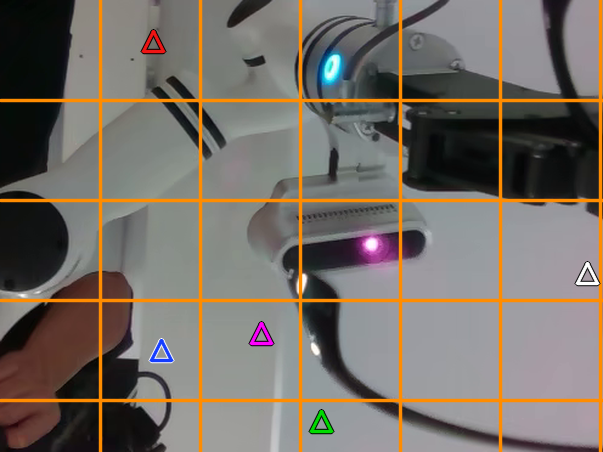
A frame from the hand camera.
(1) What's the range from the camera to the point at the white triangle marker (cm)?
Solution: 84.3 cm
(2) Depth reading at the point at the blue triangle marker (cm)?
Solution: 198.6 cm
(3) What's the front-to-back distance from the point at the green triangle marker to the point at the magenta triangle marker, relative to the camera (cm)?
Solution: 110.9 cm
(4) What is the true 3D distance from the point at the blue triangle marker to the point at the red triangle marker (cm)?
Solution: 80.4 cm
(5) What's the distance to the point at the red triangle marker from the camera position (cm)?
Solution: 179.0 cm
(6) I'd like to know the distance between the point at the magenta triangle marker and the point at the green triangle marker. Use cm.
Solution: 111.8 cm
